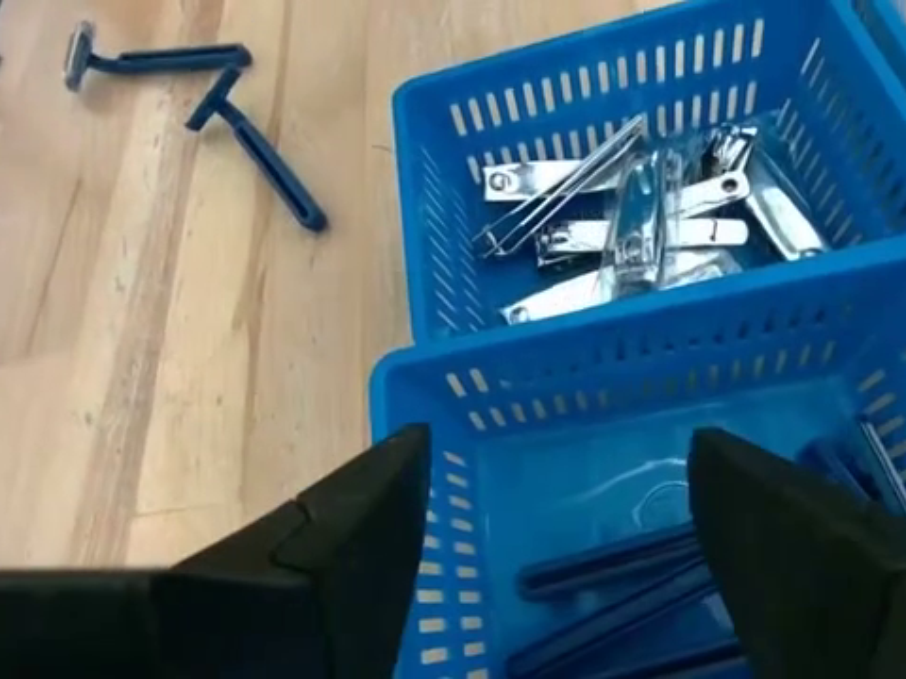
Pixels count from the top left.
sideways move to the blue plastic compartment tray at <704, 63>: right: 6.6 cm
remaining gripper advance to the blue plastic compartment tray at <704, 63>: 14.8 cm
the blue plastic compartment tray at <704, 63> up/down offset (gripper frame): up: 7.3 cm
